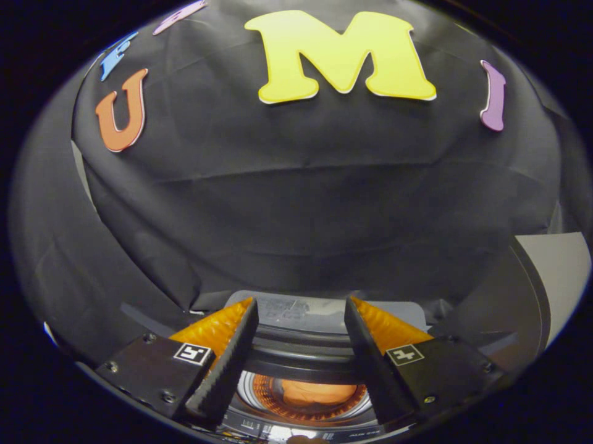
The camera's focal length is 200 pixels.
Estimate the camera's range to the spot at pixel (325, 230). 561 mm
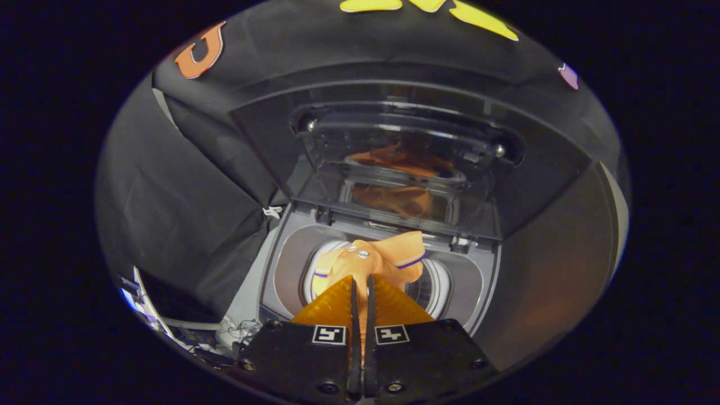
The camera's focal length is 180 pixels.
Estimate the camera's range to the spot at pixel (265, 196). 1008 mm
